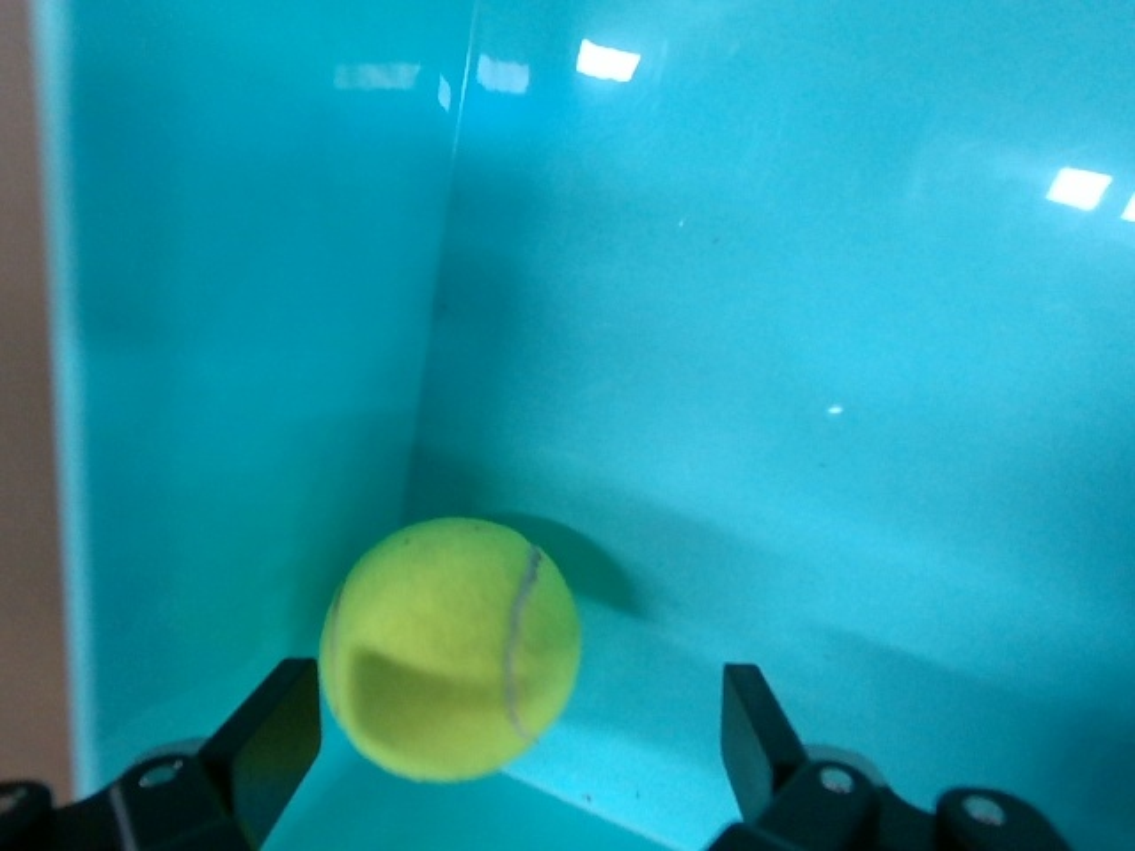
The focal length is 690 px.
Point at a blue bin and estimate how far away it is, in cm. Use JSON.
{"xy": [738, 300], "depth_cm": 16.0}
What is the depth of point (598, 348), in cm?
17.4
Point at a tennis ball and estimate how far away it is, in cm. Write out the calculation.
Pixel: (451, 630)
Endpoints: (337, 720), (561, 576)
Size in the image = sqrt((561 - 337)**2 + (720 - 576)**2) = 266 px
Actual size ~ 6.3 cm
Depth = focal length * actual size / size in the image = 690 * 6.3 / 266 = 16.3 cm
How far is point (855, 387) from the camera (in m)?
0.157
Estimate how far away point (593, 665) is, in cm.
20.3
